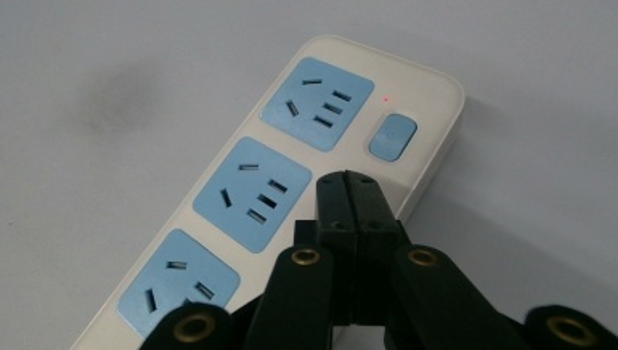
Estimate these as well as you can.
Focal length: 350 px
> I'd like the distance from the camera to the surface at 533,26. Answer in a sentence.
Along the camera's viewing axis, the surface at 533,26 is 15.7 cm out.
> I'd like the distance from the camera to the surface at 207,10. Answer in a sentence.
Along the camera's viewing axis, the surface at 207,10 is 21.2 cm out.
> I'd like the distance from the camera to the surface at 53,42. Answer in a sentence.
Along the camera's viewing axis, the surface at 53,42 is 23.6 cm out.
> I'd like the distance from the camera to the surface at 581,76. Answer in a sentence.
Along the camera's viewing axis, the surface at 581,76 is 14.3 cm out.
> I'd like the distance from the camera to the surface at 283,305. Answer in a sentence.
Along the camera's viewing axis, the surface at 283,305 is 5.7 cm out.
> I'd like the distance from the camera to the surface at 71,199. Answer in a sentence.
Along the camera's viewing axis, the surface at 71,199 is 17.8 cm out.
